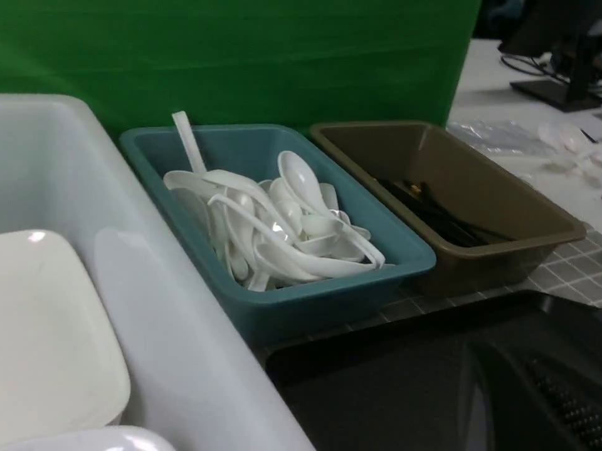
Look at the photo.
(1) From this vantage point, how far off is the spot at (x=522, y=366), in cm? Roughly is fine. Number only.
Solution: 10
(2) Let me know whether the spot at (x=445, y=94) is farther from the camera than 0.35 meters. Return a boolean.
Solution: True
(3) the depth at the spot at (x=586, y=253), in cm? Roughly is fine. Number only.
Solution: 82
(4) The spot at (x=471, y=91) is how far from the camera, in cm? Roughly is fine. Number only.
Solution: 133
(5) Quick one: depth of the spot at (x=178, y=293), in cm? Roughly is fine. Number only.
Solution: 34
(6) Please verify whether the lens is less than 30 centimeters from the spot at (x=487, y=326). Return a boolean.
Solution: False
